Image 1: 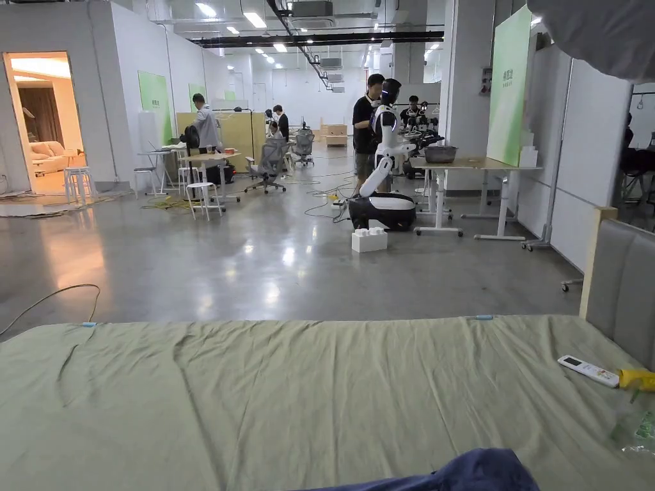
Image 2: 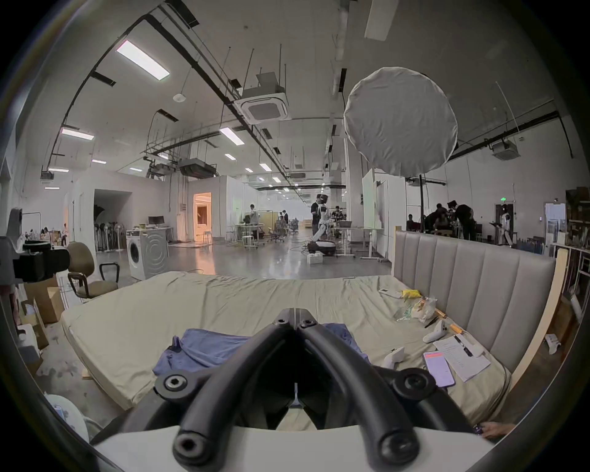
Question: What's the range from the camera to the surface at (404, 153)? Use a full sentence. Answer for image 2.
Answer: The range from the camera to the surface at (404, 153) is 1.016 m.

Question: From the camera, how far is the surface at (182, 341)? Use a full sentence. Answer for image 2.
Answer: Measured from the camera, the surface at (182, 341) is 0.484 m away.

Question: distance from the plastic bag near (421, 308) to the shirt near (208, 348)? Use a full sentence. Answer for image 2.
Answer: The segment joining the plastic bag near (421, 308) and the shirt near (208, 348) has a length of 0.858 m.

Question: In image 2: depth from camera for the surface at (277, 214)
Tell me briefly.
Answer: The surface at (277, 214) is at a depth of 7.321 m.

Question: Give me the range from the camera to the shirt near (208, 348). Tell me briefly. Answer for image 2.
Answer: The shirt near (208, 348) is at a depth of 0.473 m.

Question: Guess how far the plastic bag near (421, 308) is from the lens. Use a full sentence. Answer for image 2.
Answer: Looking through the camera, the plastic bag near (421, 308) is about 0.581 m away.

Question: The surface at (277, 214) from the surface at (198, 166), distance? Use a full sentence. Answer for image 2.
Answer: The surface at (277, 214) and the surface at (198, 166) are 3.982 m apart.

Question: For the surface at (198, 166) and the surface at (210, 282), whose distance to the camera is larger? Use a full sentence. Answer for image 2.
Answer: Between the surface at (198, 166) and the surface at (210, 282), the one lying at greater depth is the surface at (198, 166).

